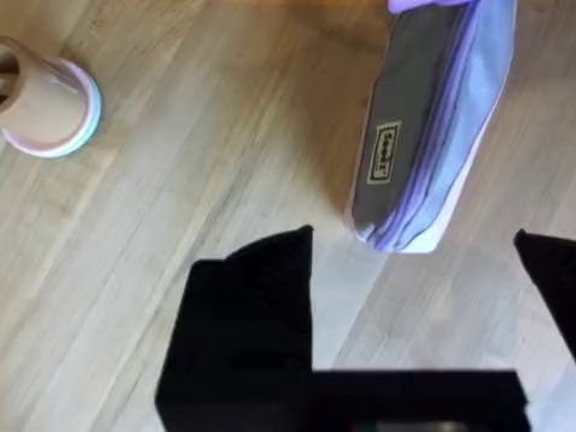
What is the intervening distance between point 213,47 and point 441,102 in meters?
0.207

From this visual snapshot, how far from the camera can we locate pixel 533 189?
30.9 cm

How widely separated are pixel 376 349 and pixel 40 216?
0.284 meters

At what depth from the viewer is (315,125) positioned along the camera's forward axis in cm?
34.0

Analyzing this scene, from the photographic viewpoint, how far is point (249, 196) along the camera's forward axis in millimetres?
341

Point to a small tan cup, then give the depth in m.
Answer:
[36,101], 0.311 m

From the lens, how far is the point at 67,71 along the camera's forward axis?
35.1cm

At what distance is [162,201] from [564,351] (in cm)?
31.5

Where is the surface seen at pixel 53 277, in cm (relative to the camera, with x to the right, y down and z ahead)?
(-18.4, 4.9, 35.6)

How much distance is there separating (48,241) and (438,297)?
306mm

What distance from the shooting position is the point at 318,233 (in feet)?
1.079

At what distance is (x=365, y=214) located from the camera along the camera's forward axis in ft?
0.900

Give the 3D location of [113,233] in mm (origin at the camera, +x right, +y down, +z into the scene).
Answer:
(-137, 14, 353)

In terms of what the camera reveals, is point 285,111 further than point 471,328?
Yes

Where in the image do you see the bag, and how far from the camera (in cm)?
(438,120), 23.3 cm

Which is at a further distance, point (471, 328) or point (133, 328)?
point (133, 328)

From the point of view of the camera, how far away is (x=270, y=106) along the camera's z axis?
0.348 m

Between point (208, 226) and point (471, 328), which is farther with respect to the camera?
point (208, 226)

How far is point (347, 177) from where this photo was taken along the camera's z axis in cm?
33.1
